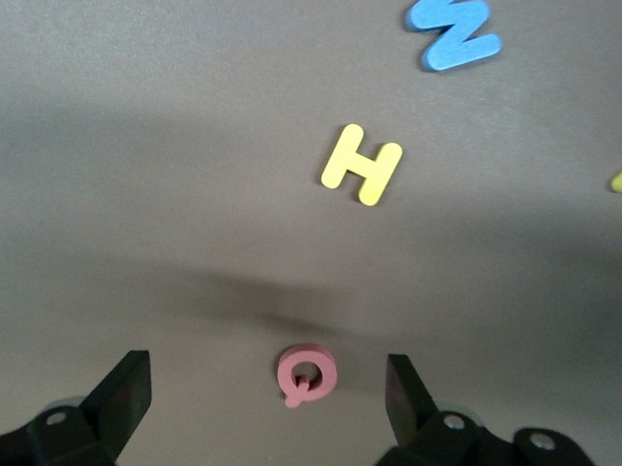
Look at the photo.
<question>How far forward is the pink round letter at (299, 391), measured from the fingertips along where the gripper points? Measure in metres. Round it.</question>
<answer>0.05 metres.</answer>
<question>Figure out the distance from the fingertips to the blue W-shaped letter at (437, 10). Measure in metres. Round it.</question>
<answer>0.17 metres.</answer>
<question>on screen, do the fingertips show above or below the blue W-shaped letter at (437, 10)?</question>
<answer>Below.</answer>
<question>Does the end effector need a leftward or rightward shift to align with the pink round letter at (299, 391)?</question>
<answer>Right.</answer>
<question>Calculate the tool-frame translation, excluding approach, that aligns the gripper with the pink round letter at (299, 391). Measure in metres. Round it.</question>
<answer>Right 0.01 metres; down 0.04 metres.</answer>
